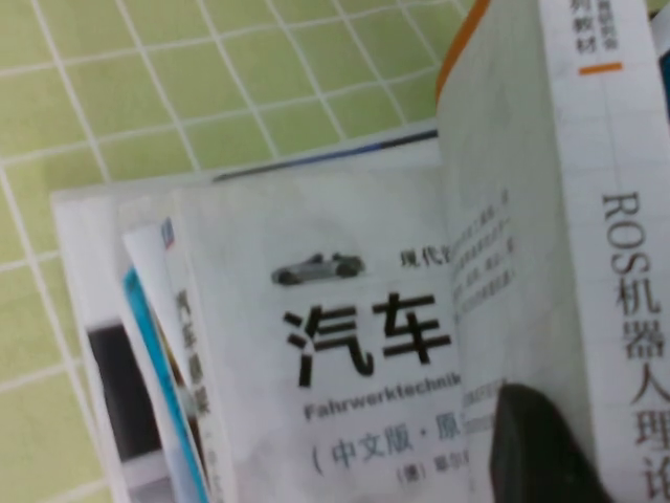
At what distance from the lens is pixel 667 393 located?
0.087 meters

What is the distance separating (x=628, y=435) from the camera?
8.7cm

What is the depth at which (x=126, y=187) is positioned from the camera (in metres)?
0.253

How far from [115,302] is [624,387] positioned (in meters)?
0.186

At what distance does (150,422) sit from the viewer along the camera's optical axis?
22.2 centimetres

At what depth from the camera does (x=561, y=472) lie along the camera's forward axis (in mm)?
83

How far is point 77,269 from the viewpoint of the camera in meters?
0.232

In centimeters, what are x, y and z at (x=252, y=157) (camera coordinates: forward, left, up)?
(27.7, 3.2, 4.4)

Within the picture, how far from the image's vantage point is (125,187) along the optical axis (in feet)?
0.831

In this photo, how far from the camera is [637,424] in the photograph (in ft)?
0.286

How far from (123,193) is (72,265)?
0.117ft

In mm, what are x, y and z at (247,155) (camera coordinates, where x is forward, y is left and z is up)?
(277, 35, 45)

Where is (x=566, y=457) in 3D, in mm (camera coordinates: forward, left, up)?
(87, -33, -27)

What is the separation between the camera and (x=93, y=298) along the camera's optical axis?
9.05 inches
